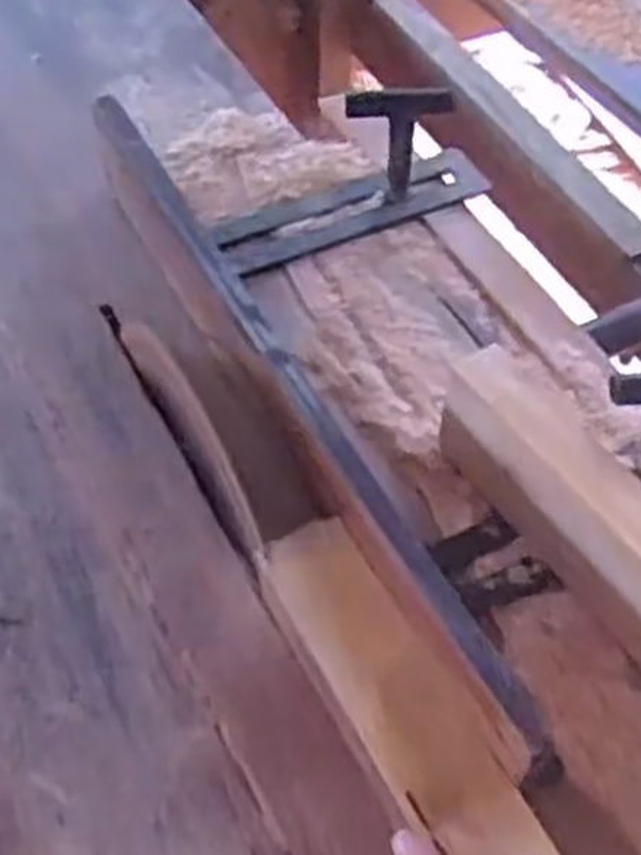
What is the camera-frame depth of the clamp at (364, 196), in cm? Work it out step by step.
Edges: (219, 259), (475, 167)
Actual span parallel to the image plane ≈ 22.3 cm
Span in the image = √((475 - 219)² + (259 - 167)²) = 272 px
Focal length ≈ 1050 px
Distance from the camera = focal length · actual span / span in the image = 1050 · 22.3 / 272 = 86.1 cm
